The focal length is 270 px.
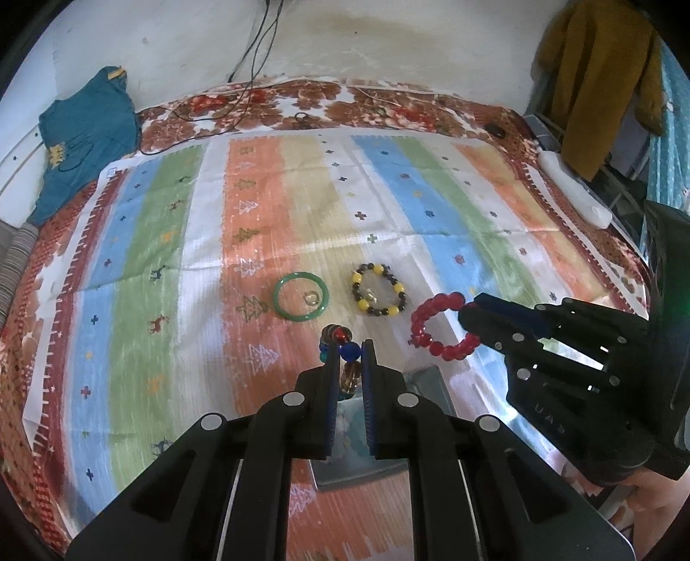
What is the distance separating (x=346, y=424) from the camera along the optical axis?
0.839 ft

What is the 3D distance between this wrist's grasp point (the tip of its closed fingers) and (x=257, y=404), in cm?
18.4

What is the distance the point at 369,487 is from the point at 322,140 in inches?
27.30

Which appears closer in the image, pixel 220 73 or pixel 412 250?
pixel 412 250

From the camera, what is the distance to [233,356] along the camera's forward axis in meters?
0.28

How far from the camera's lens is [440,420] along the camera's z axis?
0.07 m

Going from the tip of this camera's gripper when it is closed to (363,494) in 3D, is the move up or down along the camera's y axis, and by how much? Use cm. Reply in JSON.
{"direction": "down", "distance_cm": 18.1}

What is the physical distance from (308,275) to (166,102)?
899mm

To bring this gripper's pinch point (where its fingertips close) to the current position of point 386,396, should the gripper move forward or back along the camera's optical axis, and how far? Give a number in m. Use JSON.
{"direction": "back", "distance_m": 0.049}

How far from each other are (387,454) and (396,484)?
22.7cm

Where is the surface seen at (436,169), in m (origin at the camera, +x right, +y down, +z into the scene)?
(0.217, -0.289, 0.597)

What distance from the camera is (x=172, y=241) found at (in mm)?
357

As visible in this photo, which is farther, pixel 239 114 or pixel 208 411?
pixel 239 114

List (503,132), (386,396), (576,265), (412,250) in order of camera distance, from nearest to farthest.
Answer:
(386,396), (412,250), (576,265), (503,132)

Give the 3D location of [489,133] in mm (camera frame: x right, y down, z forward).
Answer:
(545, -588, 806)

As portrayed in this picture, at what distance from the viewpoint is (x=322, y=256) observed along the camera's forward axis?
1.265 ft

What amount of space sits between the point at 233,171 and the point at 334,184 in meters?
0.22

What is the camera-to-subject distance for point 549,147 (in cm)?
80.3

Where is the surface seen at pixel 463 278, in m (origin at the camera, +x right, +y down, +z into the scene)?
(0.183, -0.010, 0.401)

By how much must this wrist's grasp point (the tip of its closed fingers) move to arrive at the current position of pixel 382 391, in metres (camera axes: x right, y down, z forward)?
(0.011, 0.001, -0.046)

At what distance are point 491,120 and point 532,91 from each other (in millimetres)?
436

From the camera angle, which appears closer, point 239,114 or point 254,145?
point 254,145

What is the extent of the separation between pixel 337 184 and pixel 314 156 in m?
0.12

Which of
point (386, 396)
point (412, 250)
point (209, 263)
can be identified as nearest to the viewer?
point (386, 396)

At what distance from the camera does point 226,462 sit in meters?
0.06

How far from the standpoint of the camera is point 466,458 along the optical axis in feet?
0.21

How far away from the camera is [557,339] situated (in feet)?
0.43
